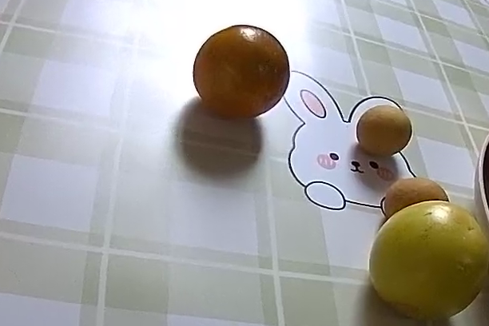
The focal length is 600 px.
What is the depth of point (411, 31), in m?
0.404
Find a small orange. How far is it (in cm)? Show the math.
Pixel: (240, 65)
Endpoints: (192, 71), (289, 71)
Apparent size = 289 − 192 = 97 px
Actual size ≈ 4.2 cm
Depth = focal length × actual size ÷ apparent size = 600 × 4.2 ÷ 97 = 26.0 cm
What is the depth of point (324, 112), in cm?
30.4
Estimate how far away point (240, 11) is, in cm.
33.5
